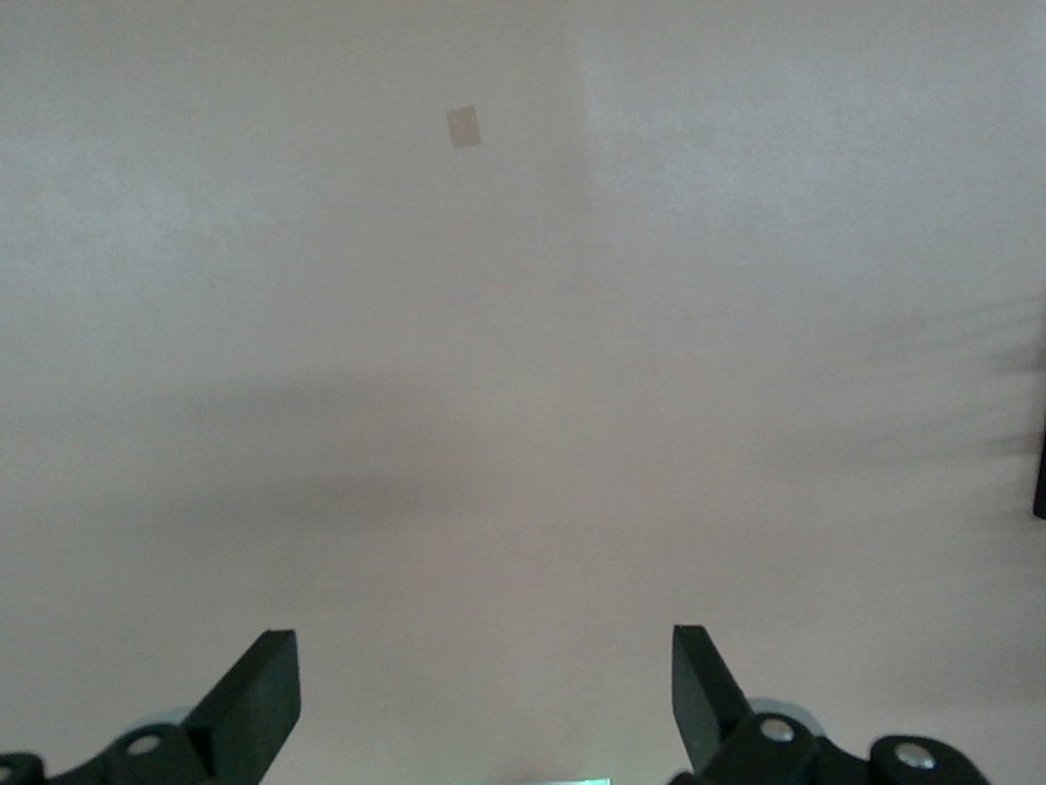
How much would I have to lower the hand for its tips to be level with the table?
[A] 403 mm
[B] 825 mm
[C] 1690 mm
[A] 403 mm
